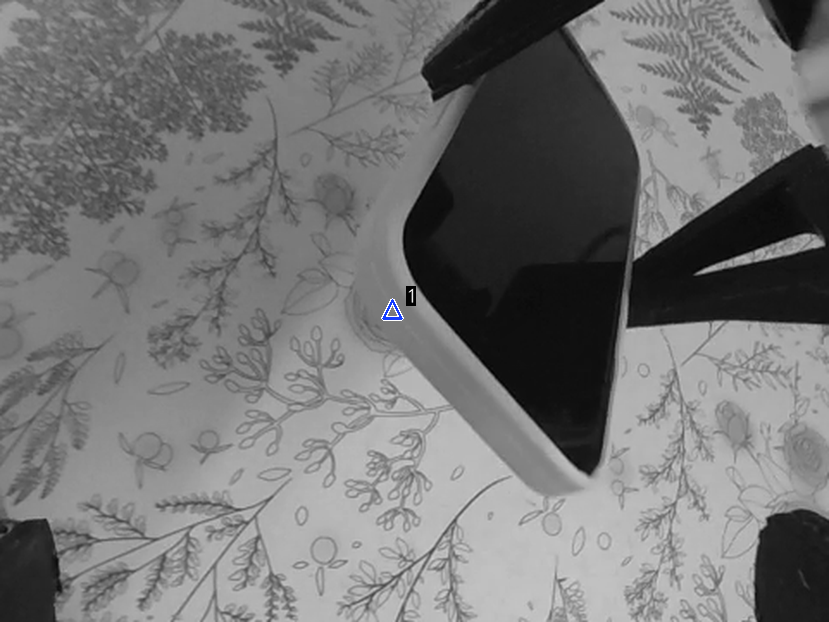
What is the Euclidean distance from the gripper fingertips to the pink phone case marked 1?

5.0 centimetres

